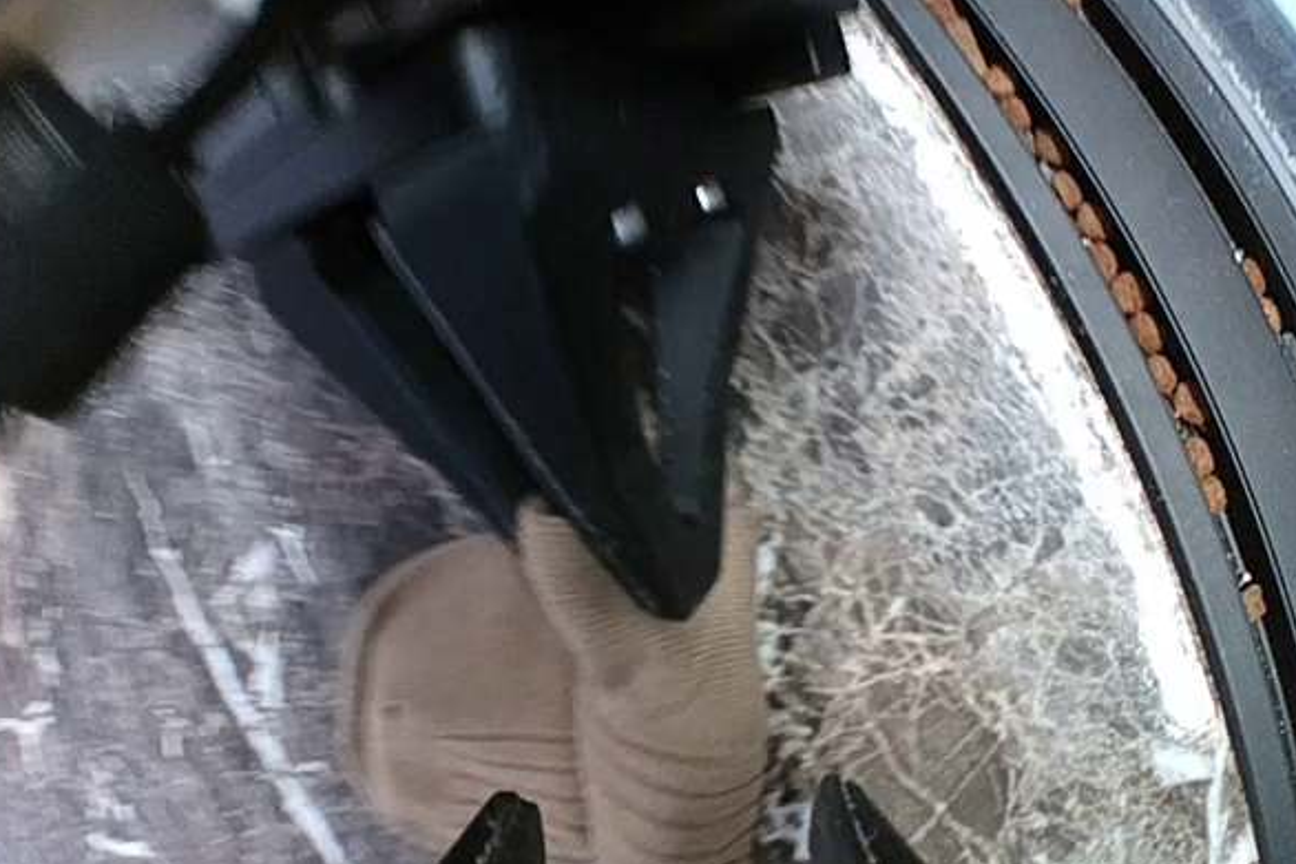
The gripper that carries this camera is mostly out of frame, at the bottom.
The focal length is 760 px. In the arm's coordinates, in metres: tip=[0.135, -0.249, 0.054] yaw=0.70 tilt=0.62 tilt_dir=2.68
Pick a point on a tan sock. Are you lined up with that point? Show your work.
Tan sock: pixel (671, 714)
Spot straight below the gripper: (720, 766)
Offset right in the image ~ -0.006 m
Offset up in the image ~ 0.010 m
Image right, in the arm's axes = (cos(yaw), sin(yaw)) = (cos(0.70), sin(0.70)) = (0.765, 0.644)
Image up, in the arm's axes = (-sin(yaw), cos(yaw)) = (-0.644, 0.765)
Move = offset right * image right + offset up * image up = -0.006 * (0.765, 0.644) + 0.010 * (-0.644, 0.765) = (-0.011, 0.004) m
New position = tip + move = (0.135, -0.249) + (-0.011, 0.004) = (0.124, -0.245) m
Length of the move = sqrt((-0.011)**2 + 0.004**2) = 0.012 m
Lined up (within 0.02 m)? 0.012 < 0.02, so yes
